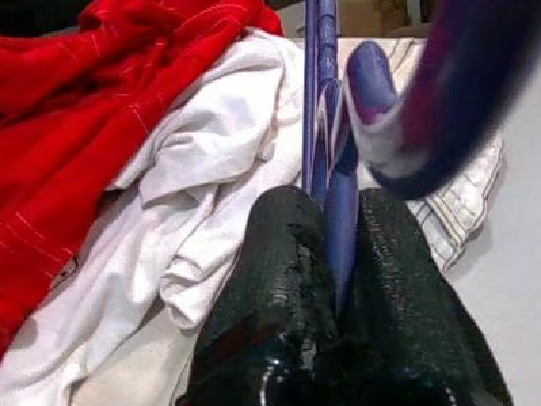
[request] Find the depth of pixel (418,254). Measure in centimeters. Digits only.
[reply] 7.2
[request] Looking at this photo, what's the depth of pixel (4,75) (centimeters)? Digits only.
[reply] 31.5
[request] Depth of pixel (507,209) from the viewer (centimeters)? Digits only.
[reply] 36.3
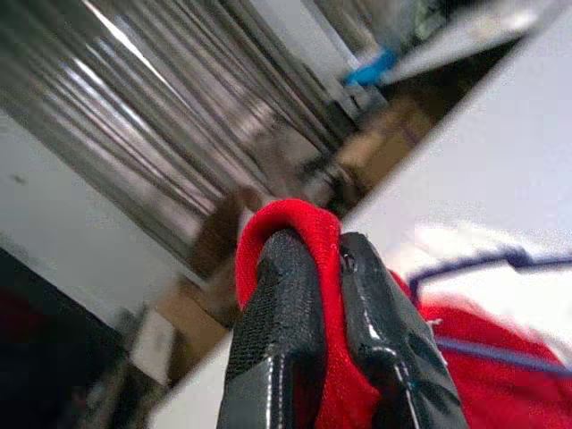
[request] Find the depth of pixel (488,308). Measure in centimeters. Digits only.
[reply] 27.2
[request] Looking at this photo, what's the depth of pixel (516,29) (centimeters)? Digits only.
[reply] 89.4
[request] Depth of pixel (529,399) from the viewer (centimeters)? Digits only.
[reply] 21.3
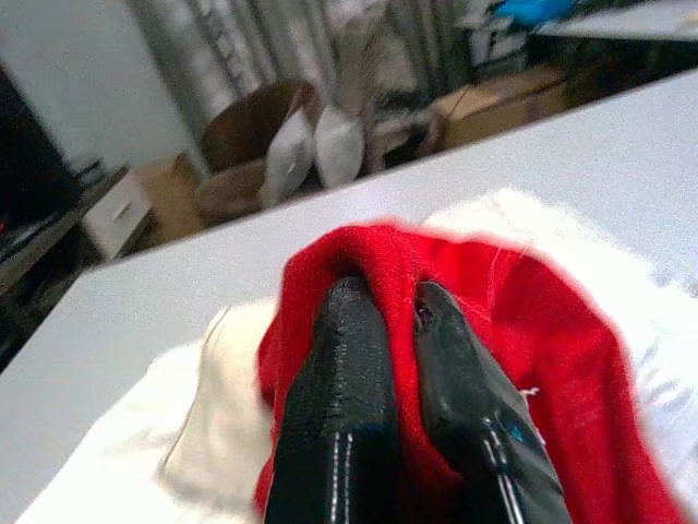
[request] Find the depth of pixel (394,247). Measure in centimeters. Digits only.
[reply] 8.1
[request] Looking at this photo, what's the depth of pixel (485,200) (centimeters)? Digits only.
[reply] 43.1
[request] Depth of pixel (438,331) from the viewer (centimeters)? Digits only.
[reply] 6.8
